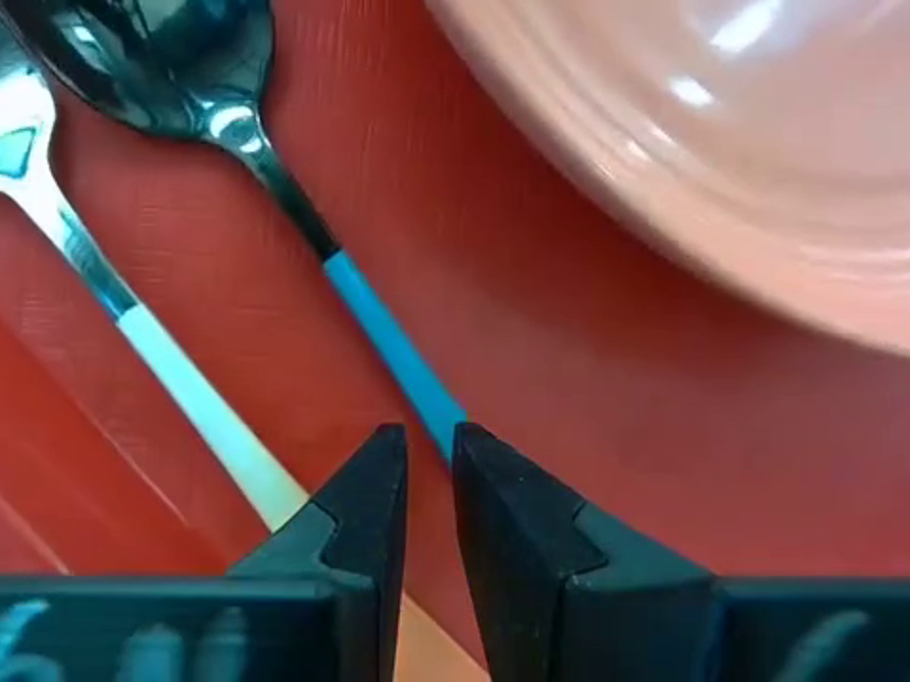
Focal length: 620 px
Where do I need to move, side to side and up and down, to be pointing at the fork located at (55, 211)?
The move is 6.6 cm left and 4.1 cm up.
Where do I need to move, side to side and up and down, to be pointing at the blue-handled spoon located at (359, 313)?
The move is 1.4 cm left and 2.1 cm up.
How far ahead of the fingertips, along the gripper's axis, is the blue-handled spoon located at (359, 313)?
Roughly 1.5 cm ahead of the tips.
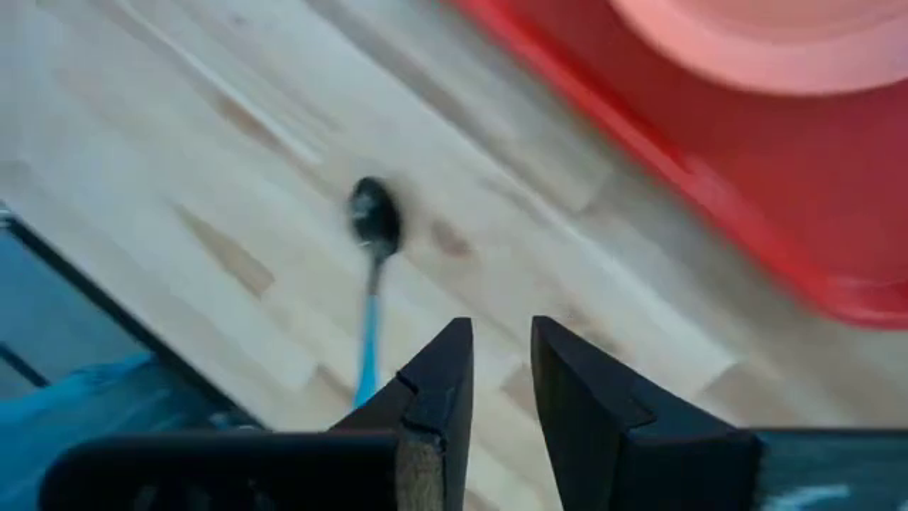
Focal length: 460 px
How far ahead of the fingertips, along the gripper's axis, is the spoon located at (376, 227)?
Roughly 21.4 cm ahead of the tips.
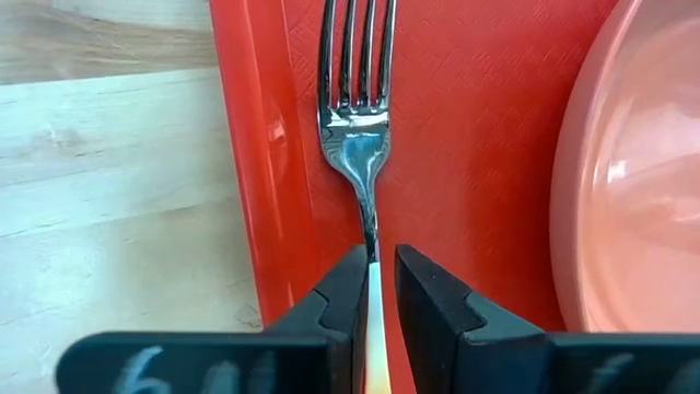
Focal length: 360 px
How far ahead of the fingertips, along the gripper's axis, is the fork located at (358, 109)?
Roughly 3.2 cm ahead of the tips.
